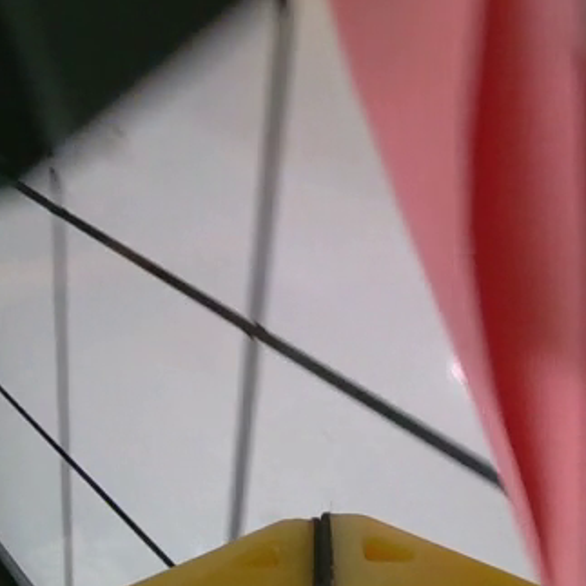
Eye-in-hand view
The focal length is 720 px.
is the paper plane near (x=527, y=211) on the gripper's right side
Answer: yes
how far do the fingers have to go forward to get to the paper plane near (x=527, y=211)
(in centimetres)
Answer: approx. 4.3 centimetres
